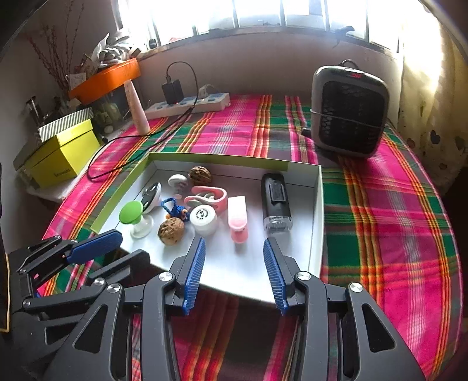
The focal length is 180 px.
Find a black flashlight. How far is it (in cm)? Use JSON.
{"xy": [276, 202], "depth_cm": 17.2}
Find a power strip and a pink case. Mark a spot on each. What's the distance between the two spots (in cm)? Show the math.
Power strip: at (187, 105), depth ≈ 41.3 cm
Pink case: at (237, 218), depth ≈ 16.4 cm
Offset in the image plane ≈ 28.2 cm
Depth offset = 41.3 − 16.4 = 24.9 cm
Distance = √(offset in the image plane² + depth offset²) = √(28.2² + 24.9²) = 37.6 cm
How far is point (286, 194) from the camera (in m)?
0.182
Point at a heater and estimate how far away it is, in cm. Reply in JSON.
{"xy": [349, 111], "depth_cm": 18.4}
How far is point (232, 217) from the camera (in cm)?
16.6
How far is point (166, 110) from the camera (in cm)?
43.4
